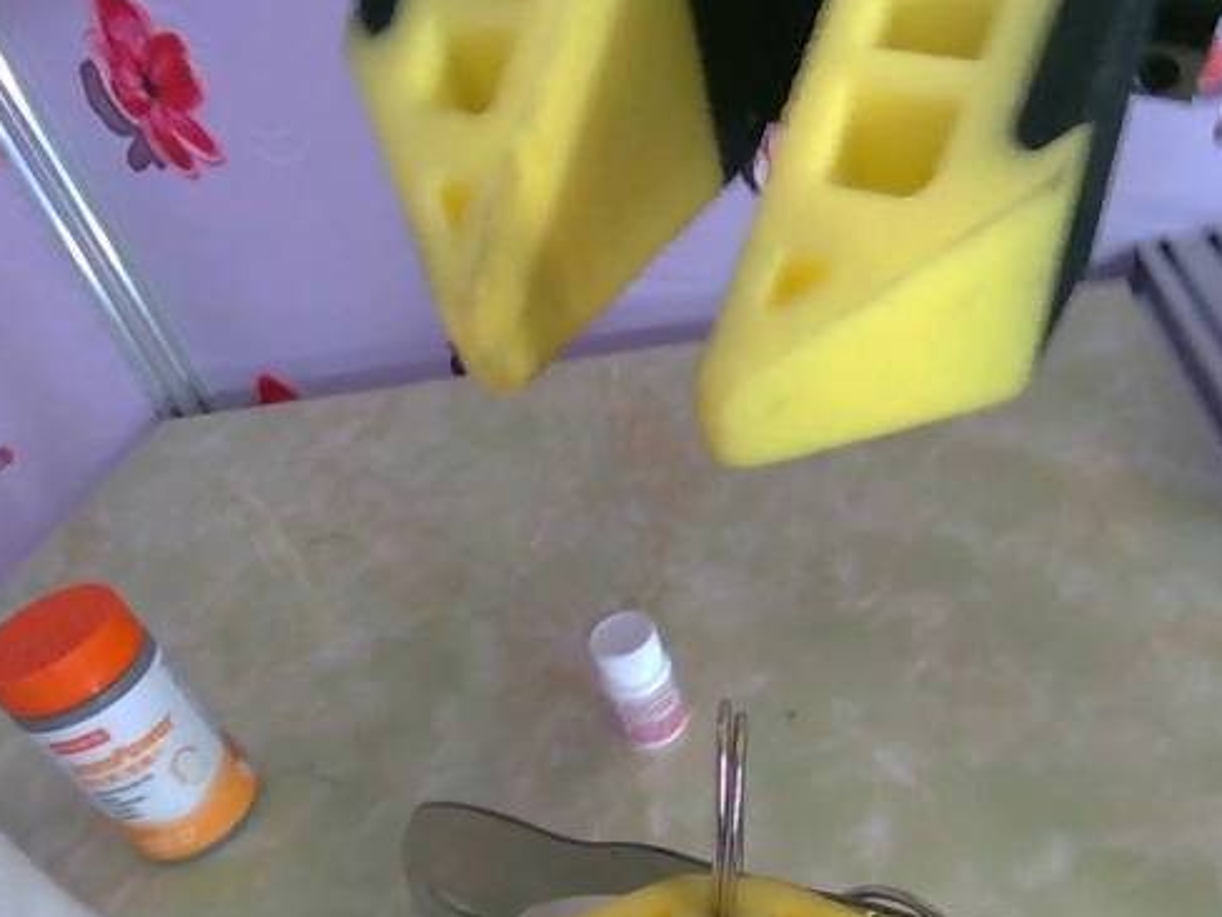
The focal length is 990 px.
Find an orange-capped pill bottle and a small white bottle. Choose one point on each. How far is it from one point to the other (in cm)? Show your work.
Orange-capped pill bottle: pixel (73, 662), depth ≈ 33.6 cm
Small white bottle: pixel (624, 642), depth ≈ 36.7 cm
Offset across the image ≈ 18.8 cm
Depth offset = 36.7 - 33.6 = 3.1 cm
Distance = √(offset across the image² + depth offset²) = √(18.8² + 3.1²) = 19.1 cm
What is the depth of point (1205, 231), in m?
0.637
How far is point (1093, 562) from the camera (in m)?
0.423
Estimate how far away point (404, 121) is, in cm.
10.0
